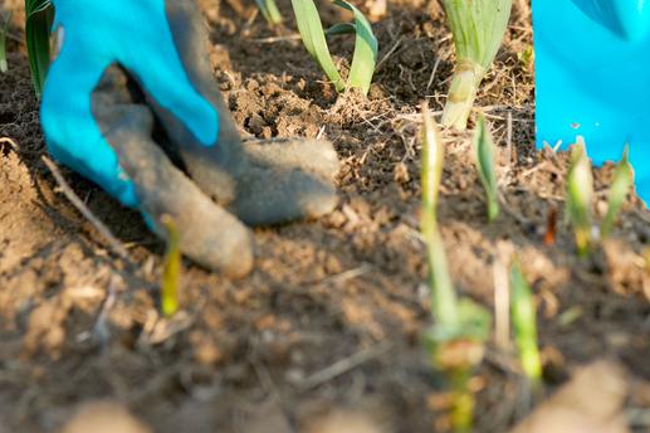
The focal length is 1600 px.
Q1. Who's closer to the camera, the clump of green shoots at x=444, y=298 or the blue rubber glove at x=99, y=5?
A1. The clump of green shoots.

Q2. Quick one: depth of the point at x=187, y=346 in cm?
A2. 70.0 centimeters.

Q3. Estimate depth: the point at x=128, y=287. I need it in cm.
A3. 73.5 centimeters.

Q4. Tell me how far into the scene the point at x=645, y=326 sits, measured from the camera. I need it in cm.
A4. 69.3 centimeters.

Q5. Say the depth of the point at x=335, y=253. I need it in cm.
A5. 74.9 centimeters.

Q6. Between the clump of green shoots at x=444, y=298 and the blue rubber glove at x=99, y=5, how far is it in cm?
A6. 23.3 centimeters.

